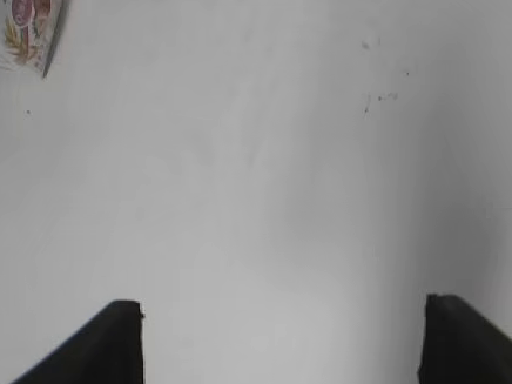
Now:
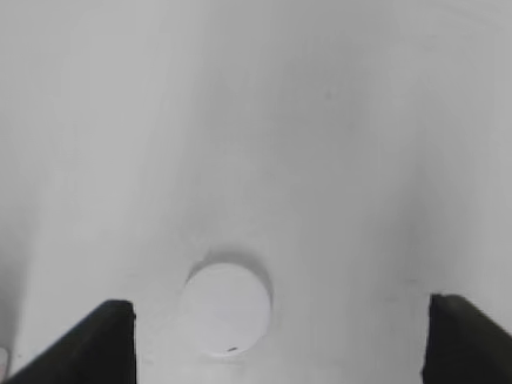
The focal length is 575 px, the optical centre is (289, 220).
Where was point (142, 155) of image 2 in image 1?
out of view
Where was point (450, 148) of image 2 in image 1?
out of view
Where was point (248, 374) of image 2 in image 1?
out of view
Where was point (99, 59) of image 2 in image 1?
out of view
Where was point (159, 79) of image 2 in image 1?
out of view
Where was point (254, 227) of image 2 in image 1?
out of view
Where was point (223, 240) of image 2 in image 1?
out of view
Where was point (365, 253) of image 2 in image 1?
out of view
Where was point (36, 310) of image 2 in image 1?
out of view
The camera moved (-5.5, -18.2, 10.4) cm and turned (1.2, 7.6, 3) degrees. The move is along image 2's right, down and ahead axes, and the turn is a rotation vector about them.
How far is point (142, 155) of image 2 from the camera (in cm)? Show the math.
Same point in image 1: out of view, so can't triangulate
Depth by eye ≈ 22.9 cm
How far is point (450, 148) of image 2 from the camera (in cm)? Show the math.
Same point in image 1: out of view, so can't triangulate
Depth by eye ≈ 23.3 cm
